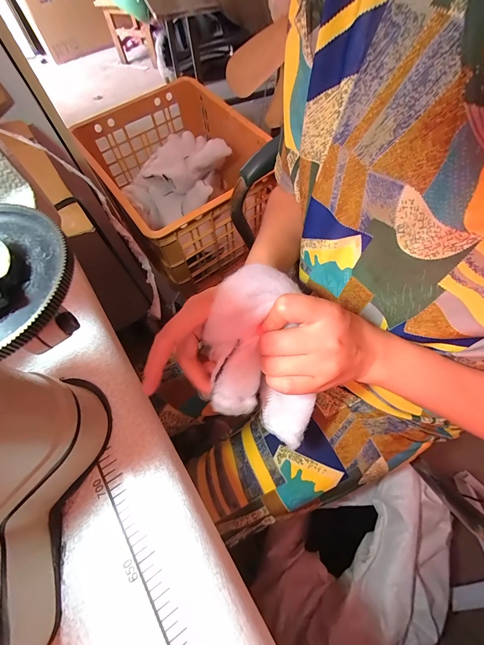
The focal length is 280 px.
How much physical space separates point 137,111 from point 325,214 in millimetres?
789

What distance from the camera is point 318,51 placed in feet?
0.659

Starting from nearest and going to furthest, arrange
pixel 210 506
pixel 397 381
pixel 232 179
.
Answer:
1. pixel 397 381
2. pixel 210 506
3. pixel 232 179

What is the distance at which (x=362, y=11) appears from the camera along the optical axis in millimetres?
171

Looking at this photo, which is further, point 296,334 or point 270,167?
point 270,167

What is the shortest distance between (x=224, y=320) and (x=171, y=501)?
0.433 ft

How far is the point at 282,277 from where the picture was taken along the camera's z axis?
8.96 inches

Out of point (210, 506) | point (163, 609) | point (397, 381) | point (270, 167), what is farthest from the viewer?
point (270, 167)

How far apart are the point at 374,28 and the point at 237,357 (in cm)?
24.1

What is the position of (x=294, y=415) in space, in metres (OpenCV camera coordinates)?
(0.051, 0.091, 0.269)

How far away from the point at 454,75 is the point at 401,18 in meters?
0.050

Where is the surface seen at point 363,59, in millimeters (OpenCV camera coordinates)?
(82, -177, 185)

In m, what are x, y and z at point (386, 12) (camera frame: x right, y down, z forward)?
(0.088, -0.188, 0.167)

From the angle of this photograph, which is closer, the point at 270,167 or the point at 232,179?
the point at 270,167

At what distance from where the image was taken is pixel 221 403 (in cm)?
23.4

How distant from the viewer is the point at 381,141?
0.198 meters

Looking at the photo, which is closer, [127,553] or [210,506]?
[127,553]

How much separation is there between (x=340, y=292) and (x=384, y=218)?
0.317ft

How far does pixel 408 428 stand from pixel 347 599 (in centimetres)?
36.0

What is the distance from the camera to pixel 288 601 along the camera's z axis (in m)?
0.501

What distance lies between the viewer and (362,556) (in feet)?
1.622

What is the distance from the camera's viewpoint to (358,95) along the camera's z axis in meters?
0.198

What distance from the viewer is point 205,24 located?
60.01 inches
